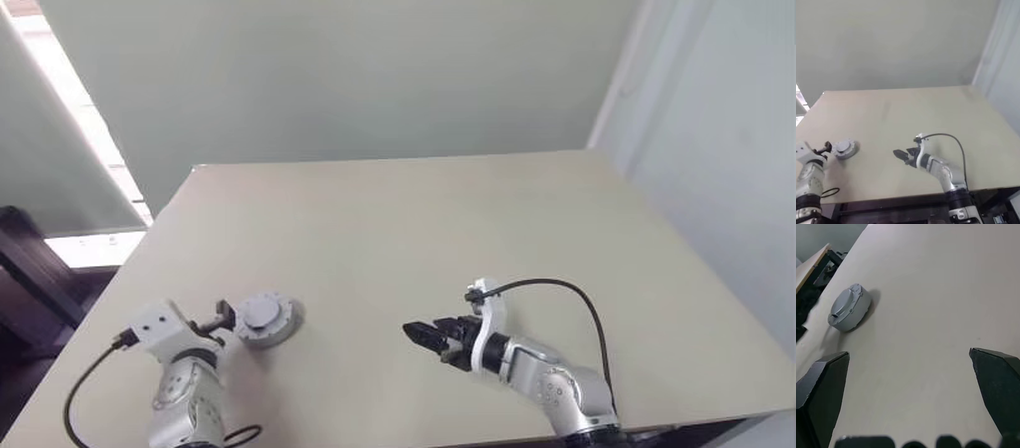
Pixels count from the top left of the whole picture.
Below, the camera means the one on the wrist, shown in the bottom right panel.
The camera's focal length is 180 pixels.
**will need to grip the motor housing @ (854, 316), how wide is it
Tell me briefly.**
Around 0.082 m across.

**will need to grip the lid @ (847, 304), how wide is it
Tell me briefly.**
Around 0.084 m across.

